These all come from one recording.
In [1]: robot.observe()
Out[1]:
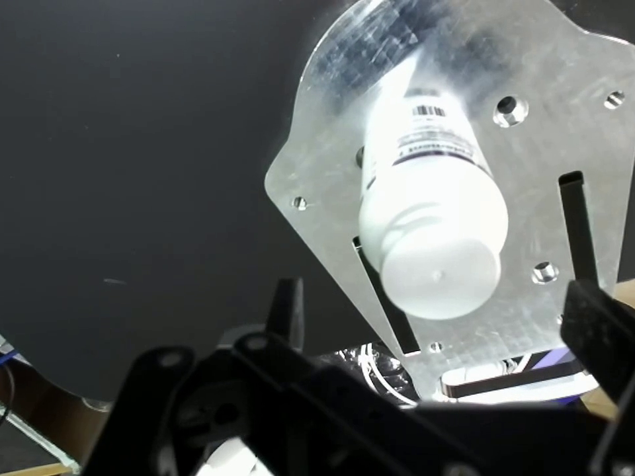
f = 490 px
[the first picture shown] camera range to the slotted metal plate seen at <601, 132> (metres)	0.225
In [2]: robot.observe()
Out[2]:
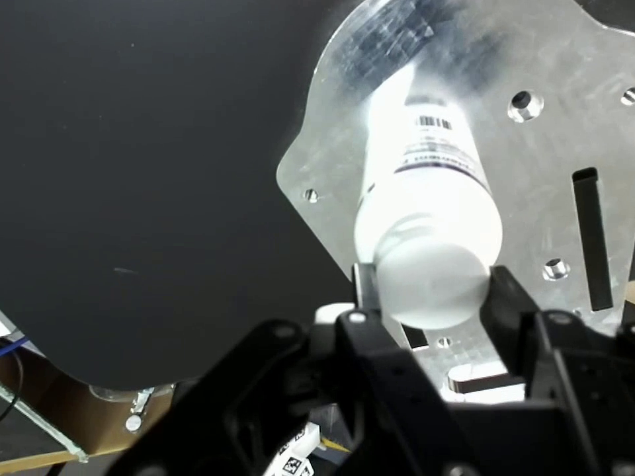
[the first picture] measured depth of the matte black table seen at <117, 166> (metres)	0.286
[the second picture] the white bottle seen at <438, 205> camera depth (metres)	0.159
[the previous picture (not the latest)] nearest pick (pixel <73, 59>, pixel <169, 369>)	pixel <169, 369>
